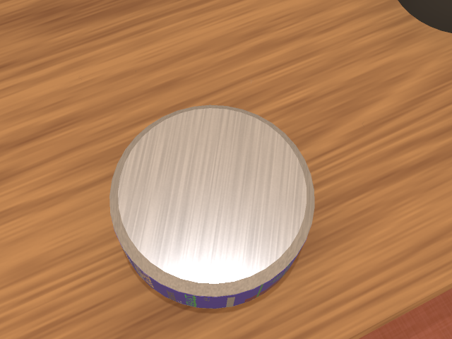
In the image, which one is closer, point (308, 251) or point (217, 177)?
point (217, 177)

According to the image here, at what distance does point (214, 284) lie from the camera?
0.202 m

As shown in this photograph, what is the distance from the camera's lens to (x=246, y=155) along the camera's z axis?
22.5cm

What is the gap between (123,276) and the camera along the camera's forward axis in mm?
237

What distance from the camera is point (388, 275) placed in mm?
241

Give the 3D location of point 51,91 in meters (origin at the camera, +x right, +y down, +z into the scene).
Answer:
(-0.090, -0.040, 0.275)

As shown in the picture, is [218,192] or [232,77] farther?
[232,77]

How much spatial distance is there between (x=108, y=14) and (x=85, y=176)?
9.8 cm

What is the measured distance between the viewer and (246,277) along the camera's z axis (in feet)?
0.667

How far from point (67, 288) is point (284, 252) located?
3.86 inches

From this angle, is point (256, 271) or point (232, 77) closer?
point (256, 271)

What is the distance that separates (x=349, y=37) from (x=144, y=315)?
0.600 feet

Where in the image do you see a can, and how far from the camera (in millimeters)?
(212,205), 215 millimeters

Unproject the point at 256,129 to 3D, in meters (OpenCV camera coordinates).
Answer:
(0.013, -0.017, 0.230)

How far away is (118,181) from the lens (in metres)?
0.218

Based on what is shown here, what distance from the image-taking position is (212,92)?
27.8cm

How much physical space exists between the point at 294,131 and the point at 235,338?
0.105 m

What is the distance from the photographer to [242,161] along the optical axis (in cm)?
22.3
